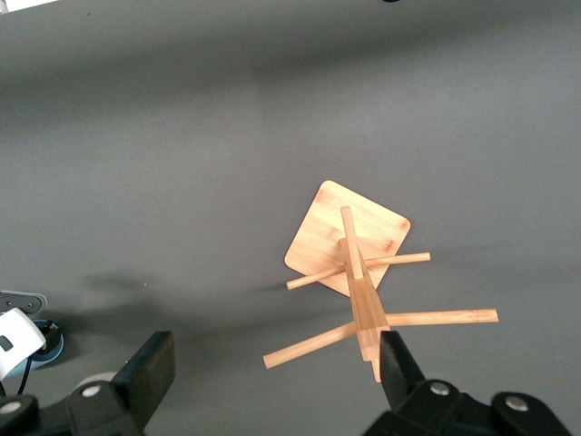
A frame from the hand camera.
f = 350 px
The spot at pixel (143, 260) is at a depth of 0.635 meters.
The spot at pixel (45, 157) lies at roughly 0.625 meters from the camera.
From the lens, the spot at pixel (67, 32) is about 0.593 meters away.
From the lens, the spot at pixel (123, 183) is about 0.619 meters away.
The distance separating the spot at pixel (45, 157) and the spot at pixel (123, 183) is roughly 0.152 meters.
